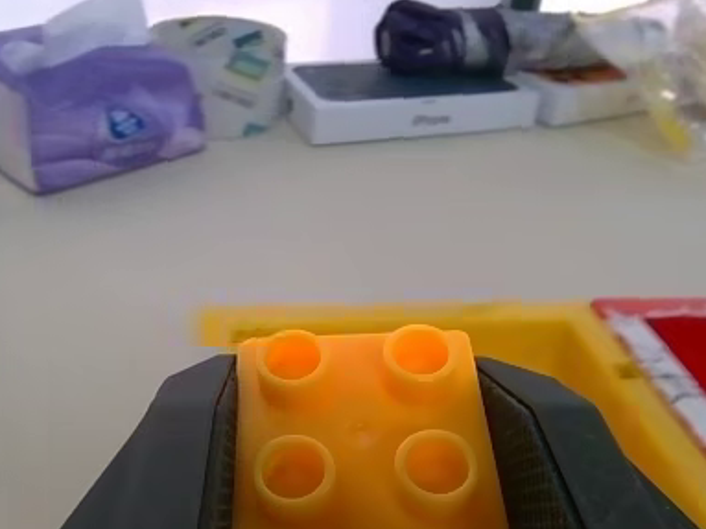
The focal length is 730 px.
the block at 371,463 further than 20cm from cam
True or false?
False.

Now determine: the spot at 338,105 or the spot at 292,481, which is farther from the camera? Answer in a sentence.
Of the spot at 338,105 and the spot at 292,481, the camera is farther from the spot at 338,105.

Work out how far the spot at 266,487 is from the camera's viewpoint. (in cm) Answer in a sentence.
The picture puts the spot at 266,487 at a depth of 8.0cm.

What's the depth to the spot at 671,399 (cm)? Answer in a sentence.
The distance from the camera to the spot at 671,399 is 19.4cm.

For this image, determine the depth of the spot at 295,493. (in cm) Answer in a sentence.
Seen from the camera, the spot at 295,493 lies at a depth of 8.0cm.

